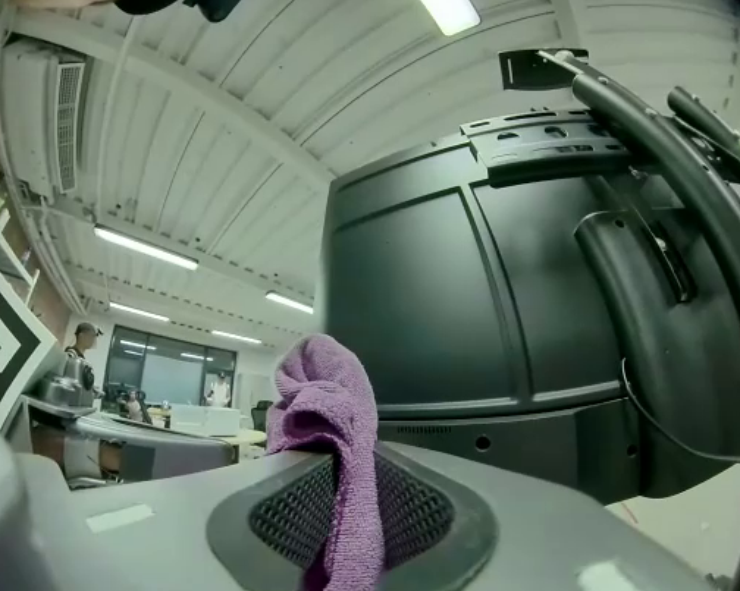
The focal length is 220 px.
- Tell me if the spot at pixel 149,289 is nearer to the camera than 700 cm.
- Yes.
- Range to the spot at pixel 477,251? Round it.
- 28 cm.
- is the spot at pixel 435,220 behind the spot at pixel 294,179 depth-wise
- No.
- Which is at a greater distance from the camera, the spot at pixel 438,373 or the spot at pixel 403,291?
- The spot at pixel 403,291.
- How far does the spot at pixel 438,446 lie from the point of view of this shot? Round it.
- 18 cm.
- Distance, the spot at pixel 149,289 to the spot at pixel 438,373? Round it.
- 491 cm.
